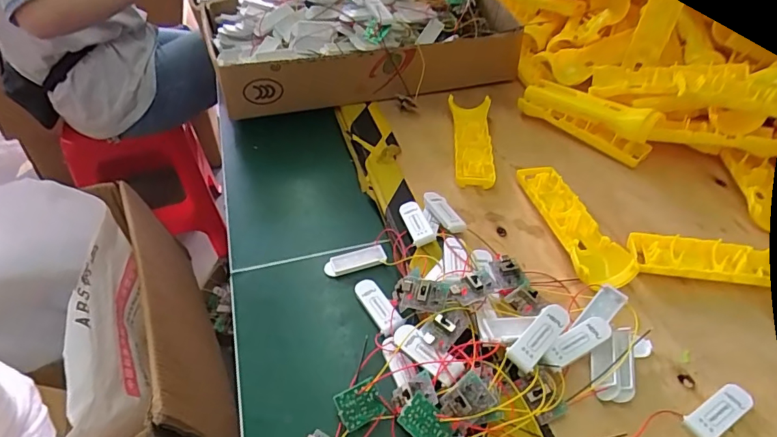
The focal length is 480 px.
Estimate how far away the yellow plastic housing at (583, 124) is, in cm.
57.0
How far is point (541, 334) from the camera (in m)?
0.34
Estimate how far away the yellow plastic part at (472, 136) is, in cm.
56.1
